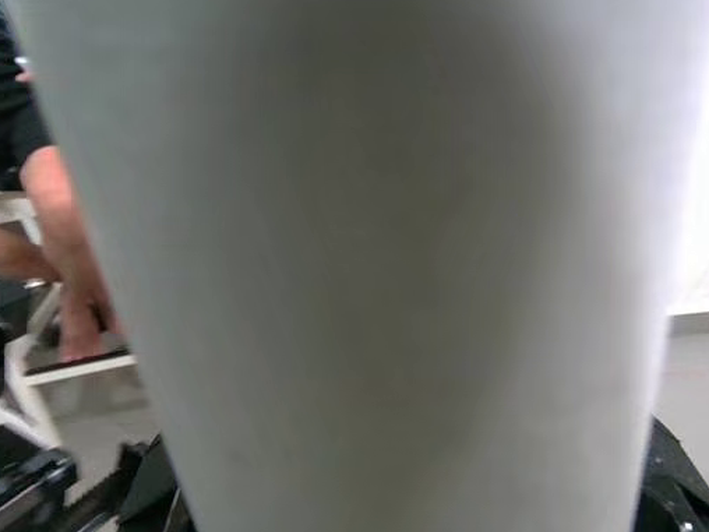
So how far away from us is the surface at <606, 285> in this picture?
47 mm.
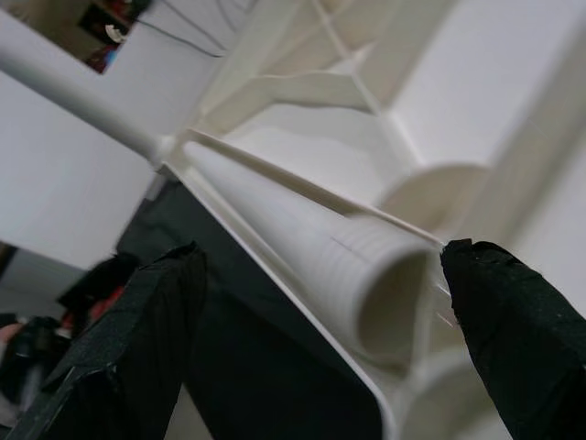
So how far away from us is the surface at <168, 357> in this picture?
75 mm.
